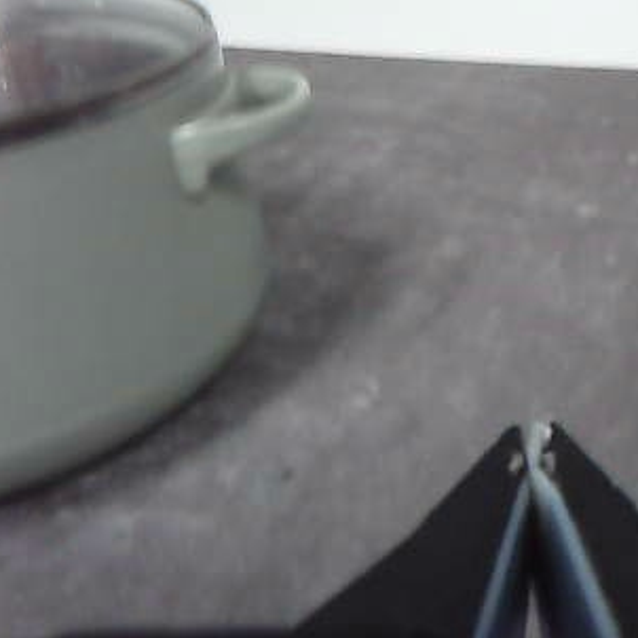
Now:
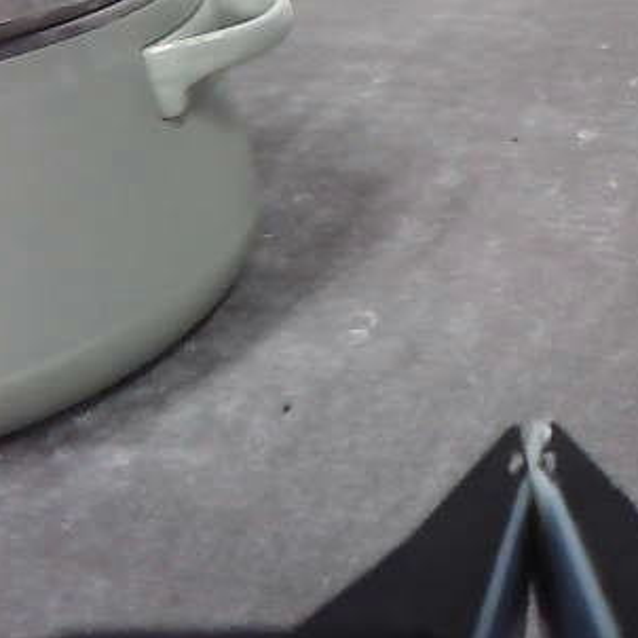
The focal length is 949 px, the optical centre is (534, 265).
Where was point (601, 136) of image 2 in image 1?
[600, 212]
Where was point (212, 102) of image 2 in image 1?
[230, 179]
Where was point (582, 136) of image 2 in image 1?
[582, 211]
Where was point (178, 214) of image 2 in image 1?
[192, 282]
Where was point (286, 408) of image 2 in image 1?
[287, 476]
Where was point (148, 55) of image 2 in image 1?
[175, 140]
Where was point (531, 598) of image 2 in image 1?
on the gripper
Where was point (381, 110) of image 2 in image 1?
[387, 179]
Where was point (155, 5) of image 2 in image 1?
[183, 90]
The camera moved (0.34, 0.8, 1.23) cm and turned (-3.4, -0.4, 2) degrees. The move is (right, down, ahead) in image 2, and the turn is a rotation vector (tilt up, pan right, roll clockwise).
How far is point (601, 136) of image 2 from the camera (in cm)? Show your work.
Match in image 1: (600, 212)
Lens distortion: small
With the camera's turn undone = (600, 212) rotated by (3.4, 0.4, -2) degrees = (604, 153)
Disparity in y = 153 − 136 = 17 px
Pixels from centre = 153 − 265 = -112 px
Depth = (focal length × move down − pixels from centre × move ahead) / disparity = (949 × 0.8 − (-112) × 1.23) / 17 = (759.2 − (-137.76)) / 17 = 896.96 / 17 = 52.8 cm
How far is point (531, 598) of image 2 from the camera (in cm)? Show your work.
Match in image 1: it moves with the camera, so can't triangulate
Estimated depth ≈ 12.3 cm
